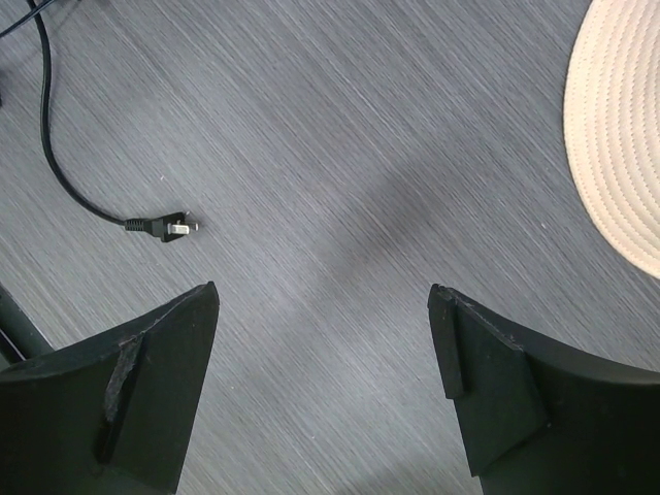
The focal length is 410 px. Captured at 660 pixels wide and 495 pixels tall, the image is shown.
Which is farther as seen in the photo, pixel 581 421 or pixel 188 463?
pixel 188 463

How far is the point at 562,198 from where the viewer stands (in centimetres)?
28.4

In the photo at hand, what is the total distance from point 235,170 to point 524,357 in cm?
26.9

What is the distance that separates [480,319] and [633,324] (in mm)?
252

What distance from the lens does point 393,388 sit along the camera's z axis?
31.2 cm

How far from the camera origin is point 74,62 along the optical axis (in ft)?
1.050

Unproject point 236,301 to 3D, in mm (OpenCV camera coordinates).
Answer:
(-75, 43, 321)

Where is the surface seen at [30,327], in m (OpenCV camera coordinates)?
(-0.260, 0.070, 0.345)

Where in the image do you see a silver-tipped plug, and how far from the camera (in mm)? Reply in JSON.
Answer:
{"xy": [170, 226], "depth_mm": 303}

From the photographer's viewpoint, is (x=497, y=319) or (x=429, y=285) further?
(x=429, y=285)

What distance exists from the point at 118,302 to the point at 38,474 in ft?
0.981

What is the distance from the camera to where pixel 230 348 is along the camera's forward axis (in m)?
0.325

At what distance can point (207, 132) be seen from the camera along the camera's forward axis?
0.312 metres

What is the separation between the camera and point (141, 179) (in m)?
0.322

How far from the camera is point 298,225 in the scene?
31.0cm

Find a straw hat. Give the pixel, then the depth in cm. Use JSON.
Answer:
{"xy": [619, 135], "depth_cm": 26.1}

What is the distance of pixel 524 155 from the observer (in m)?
0.285

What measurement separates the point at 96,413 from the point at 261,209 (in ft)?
0.806

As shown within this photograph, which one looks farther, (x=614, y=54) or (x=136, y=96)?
(x=136, y=96)
